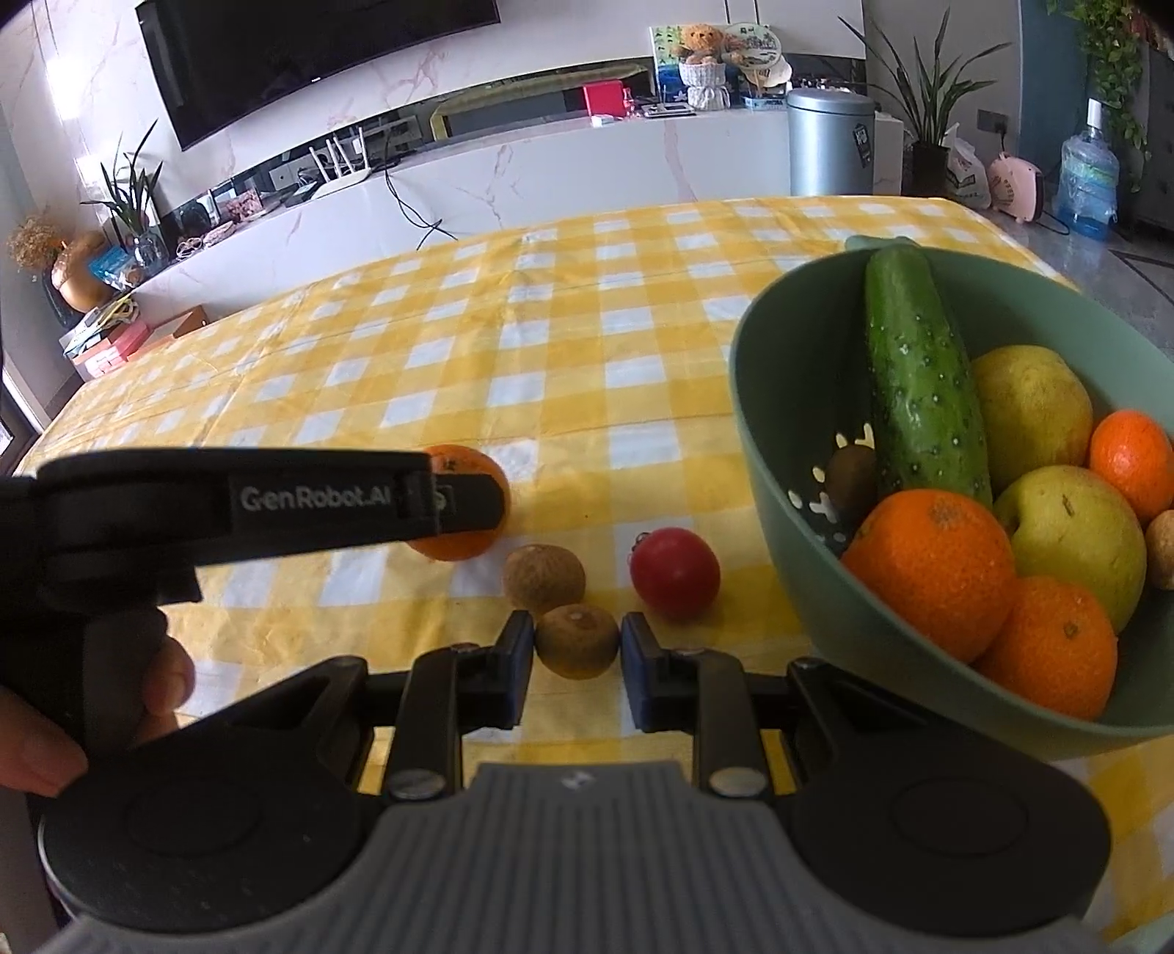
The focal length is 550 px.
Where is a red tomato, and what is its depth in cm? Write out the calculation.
Position in the image: (674, 563)
Endpoints: (665, 527), (686, 622)
Size in pixels = sqrt((686 - 665)^2 + (622 - 527)^2) = 97 px
True size ≈ 3.2 cm
Distance from the camera = focal length * true size / size in pixels = 550 * 3.2 / 97 = 18.1 cm
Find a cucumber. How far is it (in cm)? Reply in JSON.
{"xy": [917, 381], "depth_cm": 14.3}
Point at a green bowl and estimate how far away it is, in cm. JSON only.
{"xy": [764, 470], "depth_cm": 11.1}
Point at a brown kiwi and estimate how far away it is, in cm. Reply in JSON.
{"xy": [577, 641], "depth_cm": 13.1}
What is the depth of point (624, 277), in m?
0.360
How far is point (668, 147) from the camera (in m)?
1.373
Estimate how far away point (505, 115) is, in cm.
151.9
